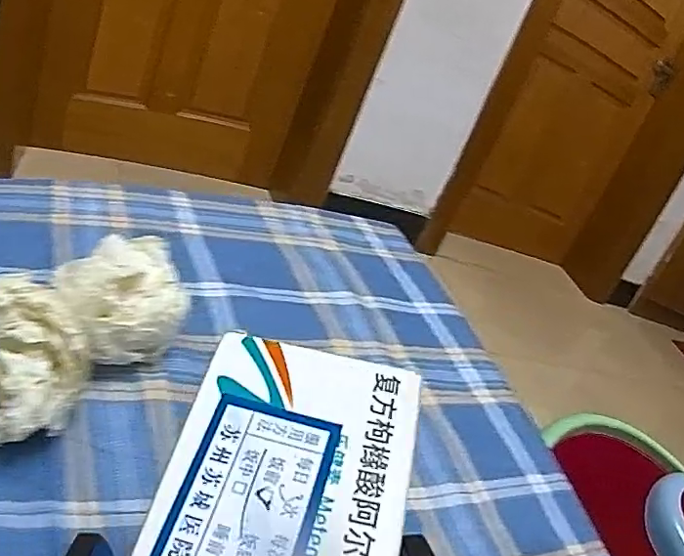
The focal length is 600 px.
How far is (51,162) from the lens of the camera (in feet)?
5.199

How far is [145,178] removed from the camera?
1.682m

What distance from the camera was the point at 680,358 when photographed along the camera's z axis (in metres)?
2.301

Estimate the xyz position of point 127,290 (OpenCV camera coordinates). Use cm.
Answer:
(-9.0, 0.4, 24.4)

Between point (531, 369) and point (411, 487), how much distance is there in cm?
144.5

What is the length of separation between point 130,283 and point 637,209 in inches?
92.35

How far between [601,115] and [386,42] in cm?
103.2

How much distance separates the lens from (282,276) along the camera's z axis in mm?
386

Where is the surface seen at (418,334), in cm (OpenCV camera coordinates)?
(5.0, 3.6, 38.8)

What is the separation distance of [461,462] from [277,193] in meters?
1.587

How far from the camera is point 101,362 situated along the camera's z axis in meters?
0.244

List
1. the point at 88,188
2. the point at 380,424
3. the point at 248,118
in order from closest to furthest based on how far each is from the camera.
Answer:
the point at 380,424
the point at 88,188
the point at 248,118

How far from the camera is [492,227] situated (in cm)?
225.4

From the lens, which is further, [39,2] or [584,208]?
[584,208]

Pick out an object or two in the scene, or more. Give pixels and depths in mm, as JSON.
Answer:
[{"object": "white medicine box", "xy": [267, 529], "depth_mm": 103}]

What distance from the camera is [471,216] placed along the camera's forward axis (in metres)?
2.197

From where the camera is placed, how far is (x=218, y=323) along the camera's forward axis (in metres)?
0.322

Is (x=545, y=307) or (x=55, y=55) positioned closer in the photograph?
(x=55, y=55)
